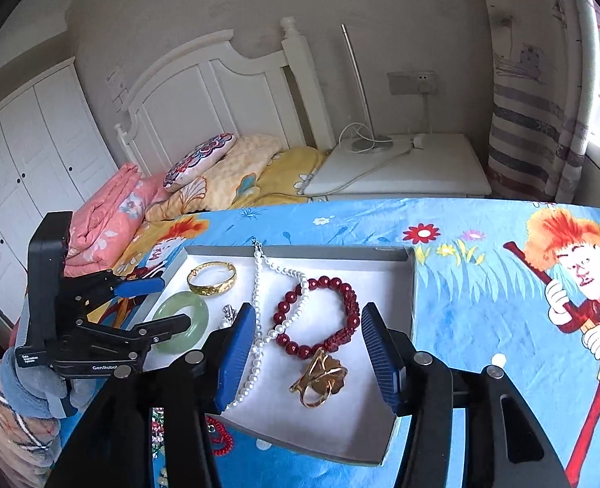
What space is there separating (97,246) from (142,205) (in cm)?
31.5

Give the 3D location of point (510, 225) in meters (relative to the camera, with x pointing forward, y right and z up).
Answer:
(0.211, 0.238, 0.022)

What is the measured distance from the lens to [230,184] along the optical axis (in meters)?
0.838

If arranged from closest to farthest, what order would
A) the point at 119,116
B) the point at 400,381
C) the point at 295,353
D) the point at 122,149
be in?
the point at 400,381
the point at 295,353
the point at 119,116
the point at 122,149

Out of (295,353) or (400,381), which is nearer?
(400,381)

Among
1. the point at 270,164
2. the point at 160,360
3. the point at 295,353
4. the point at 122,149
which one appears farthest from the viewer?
the point at 122,149

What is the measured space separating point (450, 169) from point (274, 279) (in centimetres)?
60.2

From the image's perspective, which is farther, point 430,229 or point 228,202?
point 228,202

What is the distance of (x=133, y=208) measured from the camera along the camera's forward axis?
3.249ft

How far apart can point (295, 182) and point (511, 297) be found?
72.7 centimetres

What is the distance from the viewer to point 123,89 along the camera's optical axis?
3.836 feet

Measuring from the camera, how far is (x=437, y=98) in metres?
0.706

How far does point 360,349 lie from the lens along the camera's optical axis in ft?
0.586

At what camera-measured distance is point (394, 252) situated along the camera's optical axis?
0.684ft

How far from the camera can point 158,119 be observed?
1202mm

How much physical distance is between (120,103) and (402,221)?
2016mm

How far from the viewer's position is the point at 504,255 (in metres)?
0.190

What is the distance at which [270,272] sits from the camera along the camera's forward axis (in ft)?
0.907

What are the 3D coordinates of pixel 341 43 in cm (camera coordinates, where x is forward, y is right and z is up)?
(70.0, 14.5, 73.9)

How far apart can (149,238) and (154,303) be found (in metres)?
0.777

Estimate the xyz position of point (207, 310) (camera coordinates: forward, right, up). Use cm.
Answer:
(25.0, -9.9, -7.1)

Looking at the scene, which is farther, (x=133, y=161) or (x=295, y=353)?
(x=133, y=161)

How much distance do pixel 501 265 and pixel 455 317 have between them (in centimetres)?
7.9
